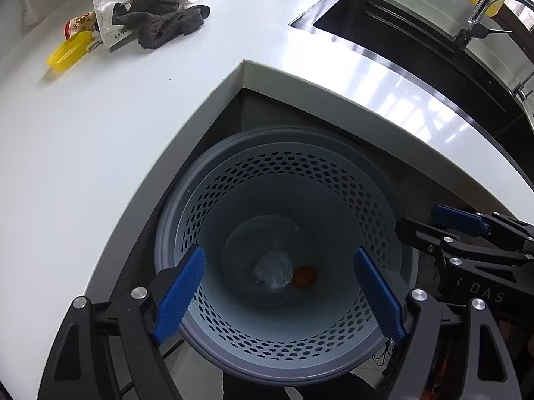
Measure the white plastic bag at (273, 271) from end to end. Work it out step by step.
True size ≈ 5.8 cm
Edge pixels: (263, 282), (289, 256)
Size in the image = √((289 − 263)² + (282 − 256)²) = 37 px
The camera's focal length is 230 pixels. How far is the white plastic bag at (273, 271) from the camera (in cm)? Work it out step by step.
Depth = focal length × true size ÷ size in the image = 230 × 5.8 ÷ 37 = 36.1 cm
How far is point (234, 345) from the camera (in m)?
0.189
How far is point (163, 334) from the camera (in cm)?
6.0
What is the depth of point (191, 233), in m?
0.238
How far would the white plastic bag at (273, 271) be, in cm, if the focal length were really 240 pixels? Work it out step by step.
Depth = focal length × true size ÷ size in the image = 240 × 5.8 ÷ 37 = 37.6 cm
